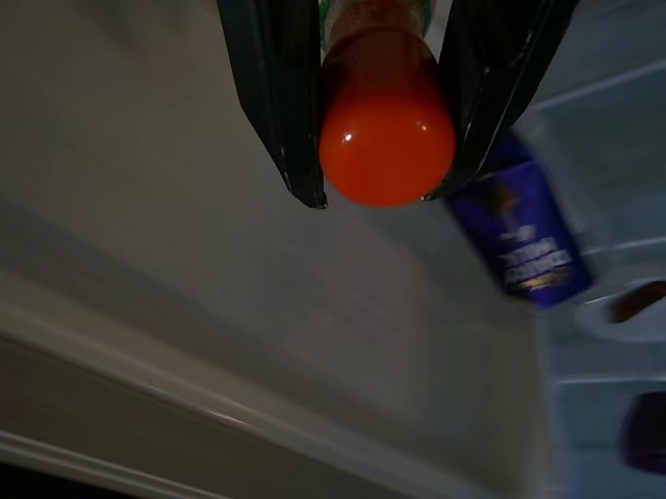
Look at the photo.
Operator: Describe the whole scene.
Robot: A black gripper holds a bottle-like object with a shiny orange-red rounded end. Below it is a pale, smooth surface with a raised edge, dimly lit. On the right are a purple packet with light lettering, a small brownish-red item on a whitish round patch, and a dark purple object at the edge.
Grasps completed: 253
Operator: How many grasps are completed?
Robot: 253 grasps
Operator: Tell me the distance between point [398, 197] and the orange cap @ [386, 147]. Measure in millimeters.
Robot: 12
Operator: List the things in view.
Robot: black gripper, orange-capped object, purple packet, small brownish-red item, dark purple object, pale surface
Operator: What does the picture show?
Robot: A black gripper holds an object with a glossy orange-red end above a pale surface, with a purple packet nearby.
